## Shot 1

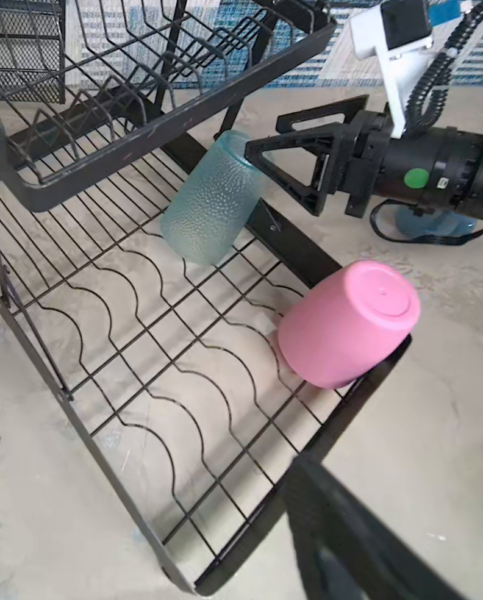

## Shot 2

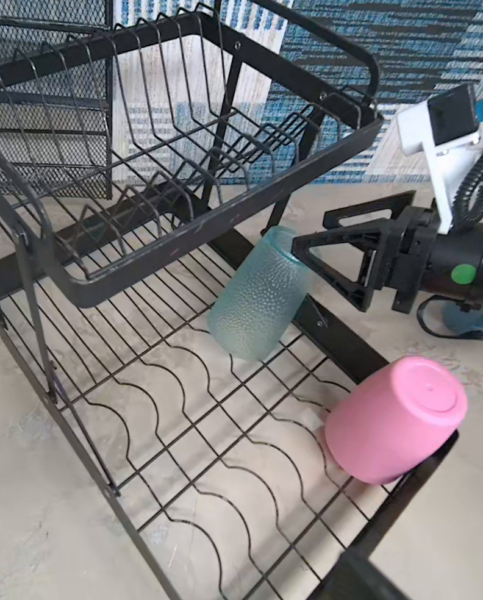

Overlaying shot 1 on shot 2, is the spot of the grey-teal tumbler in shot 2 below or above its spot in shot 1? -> below
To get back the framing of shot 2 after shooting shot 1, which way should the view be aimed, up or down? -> up
